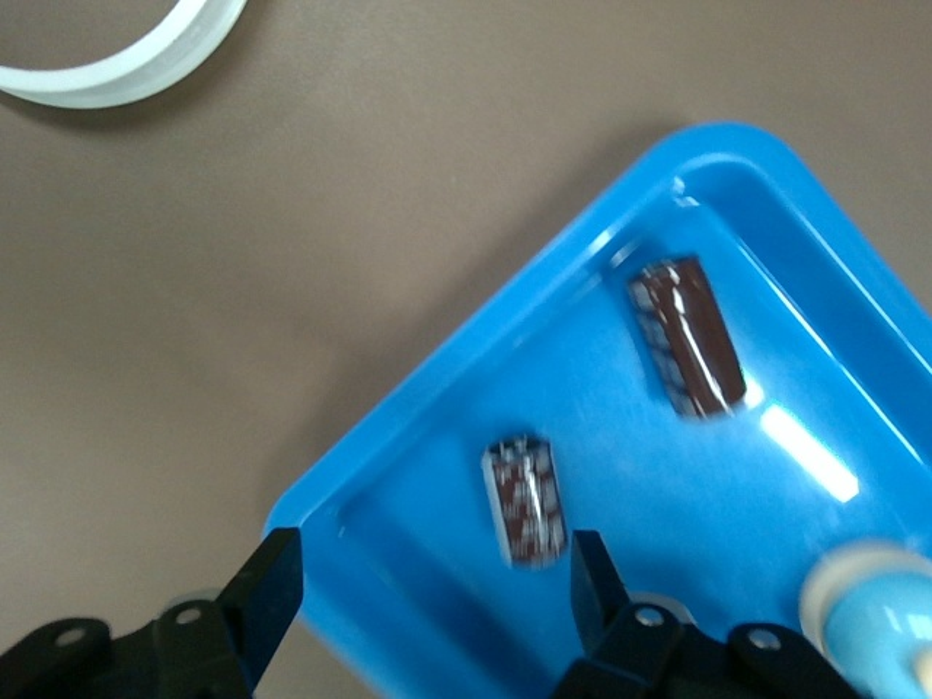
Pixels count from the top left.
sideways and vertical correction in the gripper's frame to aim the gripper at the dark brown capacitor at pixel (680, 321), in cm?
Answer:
right: 8.9 cm, then up: 7.1 cm
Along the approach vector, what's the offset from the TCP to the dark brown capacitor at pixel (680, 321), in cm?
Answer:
about 5.2 cm
